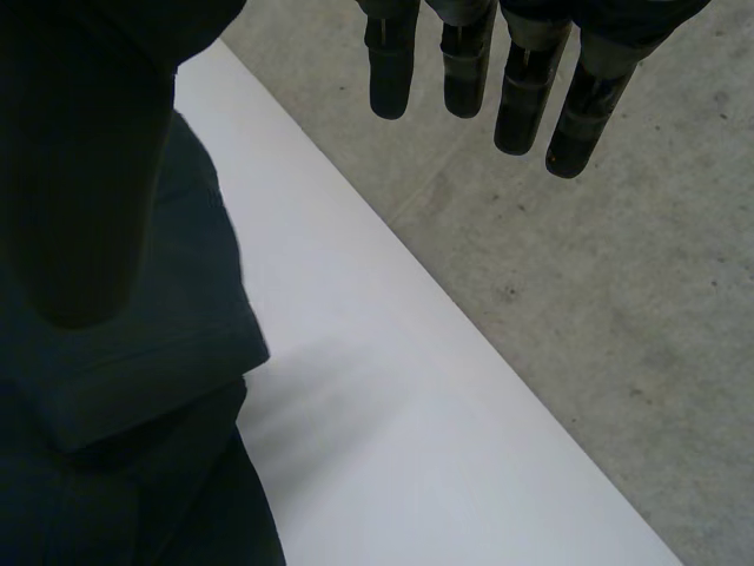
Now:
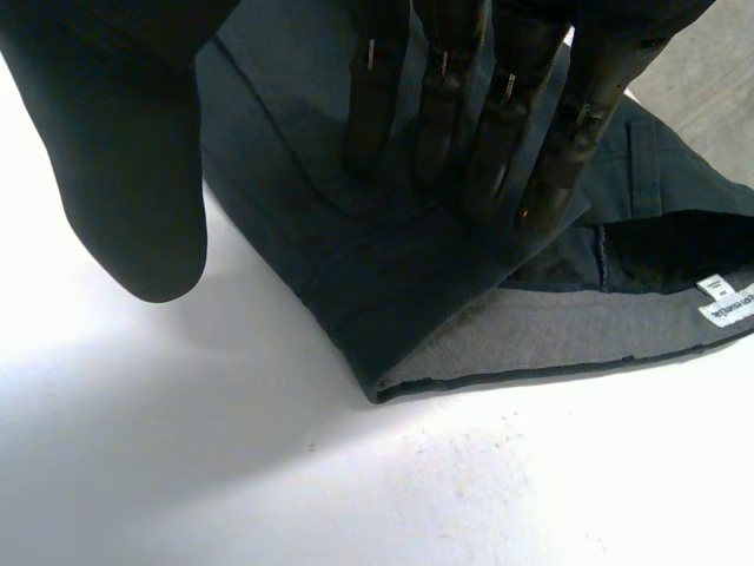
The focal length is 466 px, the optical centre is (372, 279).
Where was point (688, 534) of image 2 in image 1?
out of view
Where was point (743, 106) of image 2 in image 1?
[431, 202]
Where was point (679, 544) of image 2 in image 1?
out of view
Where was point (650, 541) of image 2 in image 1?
out of view
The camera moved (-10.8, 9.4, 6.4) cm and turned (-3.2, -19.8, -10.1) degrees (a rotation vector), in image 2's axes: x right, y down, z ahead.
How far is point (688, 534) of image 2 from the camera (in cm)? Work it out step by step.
Same point in image 1: out of view, so can't triangulate
Depth by eye ~ 19.5 cm
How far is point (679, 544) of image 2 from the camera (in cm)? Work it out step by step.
Same point in image 1: out of view, so can't triangulate
Depth by eye ~ 18.8 cm
